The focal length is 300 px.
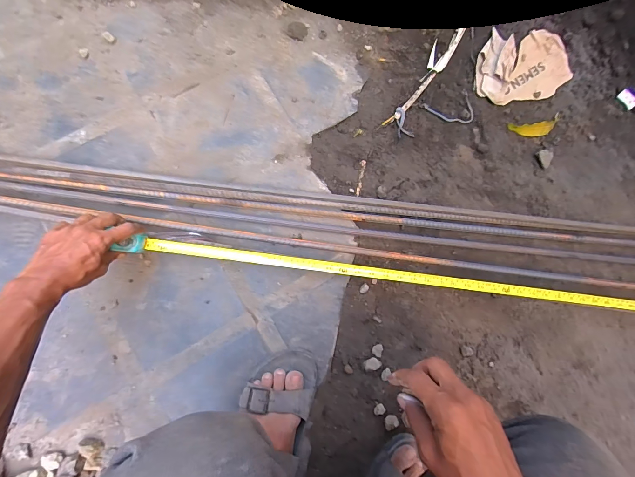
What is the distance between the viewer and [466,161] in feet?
2.077

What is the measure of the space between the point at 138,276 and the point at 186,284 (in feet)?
0.272

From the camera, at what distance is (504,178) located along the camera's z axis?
2.086 feet

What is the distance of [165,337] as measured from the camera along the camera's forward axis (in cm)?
52.7

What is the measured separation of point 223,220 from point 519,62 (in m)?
0.704

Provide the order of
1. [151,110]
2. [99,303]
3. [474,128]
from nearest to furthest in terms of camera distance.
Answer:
1. [99,303]
2. [151,110]
3. [474,128]

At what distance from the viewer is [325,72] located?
0.604 metres

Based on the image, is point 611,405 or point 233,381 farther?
point 611,405

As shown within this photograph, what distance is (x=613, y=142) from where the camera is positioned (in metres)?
0.669

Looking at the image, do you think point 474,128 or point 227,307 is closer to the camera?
point 227,307

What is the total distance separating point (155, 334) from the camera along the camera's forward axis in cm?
52.5

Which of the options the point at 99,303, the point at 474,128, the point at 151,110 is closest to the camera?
the point at 99,303

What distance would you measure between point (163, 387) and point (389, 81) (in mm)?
702

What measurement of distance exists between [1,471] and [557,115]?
3.952 feet

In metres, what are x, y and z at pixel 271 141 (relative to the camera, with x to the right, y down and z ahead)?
(-0.089, -0.185, 0.583)

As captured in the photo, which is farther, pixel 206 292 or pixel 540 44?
pixel 540 44

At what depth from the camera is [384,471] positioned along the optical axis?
0.523 meters

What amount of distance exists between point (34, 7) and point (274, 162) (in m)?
0.560

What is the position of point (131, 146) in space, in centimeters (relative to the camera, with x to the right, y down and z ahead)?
(-34.6, -17.1, 56.4)

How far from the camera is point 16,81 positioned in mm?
562

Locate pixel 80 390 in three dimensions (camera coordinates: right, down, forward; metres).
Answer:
(-0.393, 0.251, 0.504)

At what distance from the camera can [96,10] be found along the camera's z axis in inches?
23.28

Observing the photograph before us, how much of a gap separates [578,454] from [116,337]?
0.628 metres
